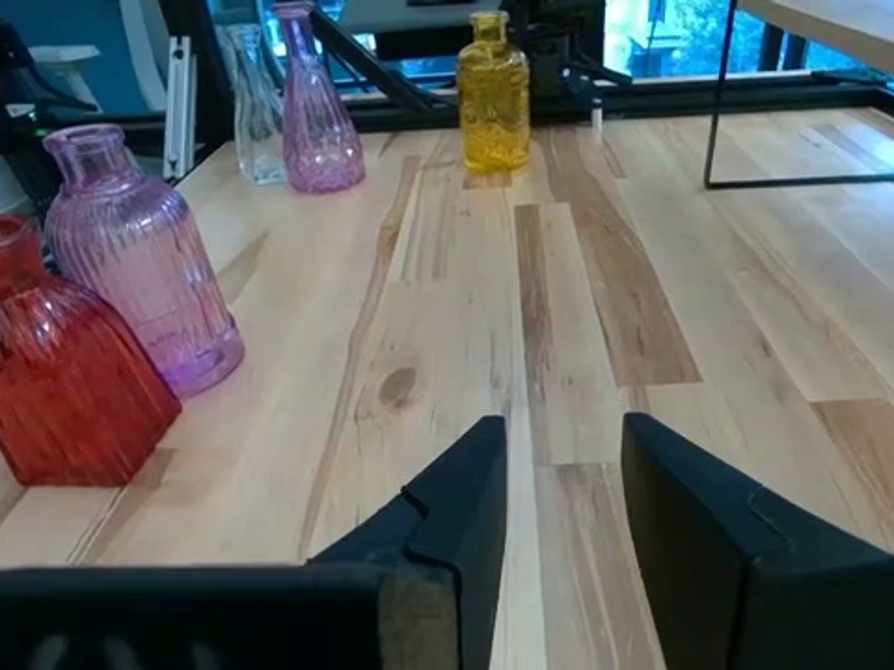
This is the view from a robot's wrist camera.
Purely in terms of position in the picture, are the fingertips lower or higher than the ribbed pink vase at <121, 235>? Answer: lower
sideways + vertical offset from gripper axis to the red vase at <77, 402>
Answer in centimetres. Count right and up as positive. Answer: (-18.8, -5.6)
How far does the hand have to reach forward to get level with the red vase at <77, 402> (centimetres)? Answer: 12.5
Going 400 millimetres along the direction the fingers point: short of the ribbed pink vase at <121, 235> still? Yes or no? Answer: no
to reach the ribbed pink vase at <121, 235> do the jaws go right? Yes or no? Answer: no
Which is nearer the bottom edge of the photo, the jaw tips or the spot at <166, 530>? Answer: the spot at <166, 530>
